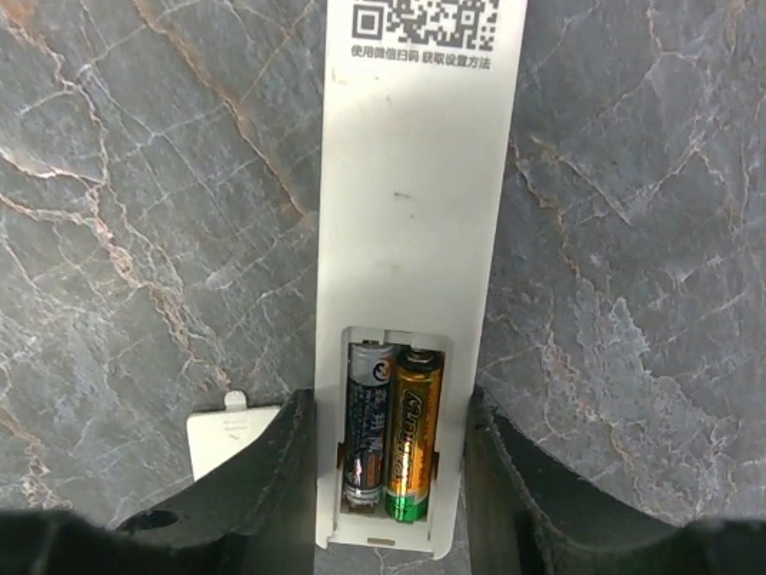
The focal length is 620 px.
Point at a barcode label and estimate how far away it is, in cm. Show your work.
Position in the image: (442, 16)
Endpoints: (353, 17), (496, 17)
Span in the image = 496 - 353 = 143 px
Actual span ≈ 2.5 cm
Distance = focal length * actual span / span in the image = 620 * 2.5 / 143 = 10.8 cm
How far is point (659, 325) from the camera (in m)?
0.17
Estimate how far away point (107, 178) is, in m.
0.13
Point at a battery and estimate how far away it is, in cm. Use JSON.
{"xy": [420, 364], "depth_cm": 13.5}
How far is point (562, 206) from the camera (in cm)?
15.2
